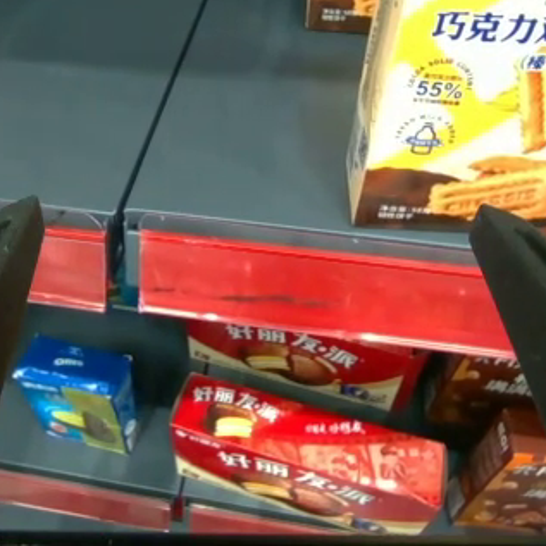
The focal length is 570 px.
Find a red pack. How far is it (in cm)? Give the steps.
Position in the image: (348, 471)
Endpoints: (173, 422), (441, 499)
Span in the image = √((441 - 173)² + (499 - 422)²) = 279 px
Real span ≈ 24.1 cm
Distance from the camera = focal length × real span / span in the image = 570 × 24.1 / 279 = 49.2 cm
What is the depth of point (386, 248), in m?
0.252
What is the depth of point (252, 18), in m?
0.385
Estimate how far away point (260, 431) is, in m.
0.512
